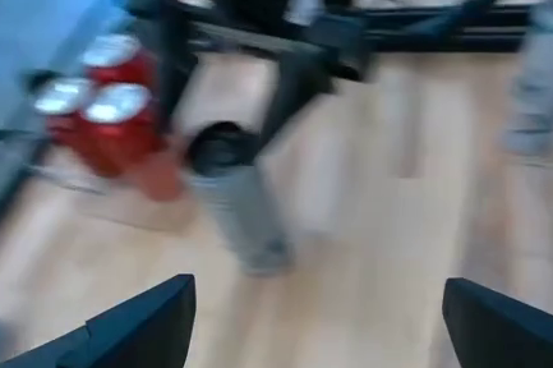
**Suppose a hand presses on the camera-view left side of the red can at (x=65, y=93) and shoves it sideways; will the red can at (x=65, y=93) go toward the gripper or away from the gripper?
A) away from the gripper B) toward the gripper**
B

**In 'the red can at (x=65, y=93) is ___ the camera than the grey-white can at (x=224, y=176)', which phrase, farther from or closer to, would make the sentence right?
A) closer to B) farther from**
B

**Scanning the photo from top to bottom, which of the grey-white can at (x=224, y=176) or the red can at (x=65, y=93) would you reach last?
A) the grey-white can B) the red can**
A

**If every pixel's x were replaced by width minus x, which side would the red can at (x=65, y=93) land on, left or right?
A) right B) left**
A

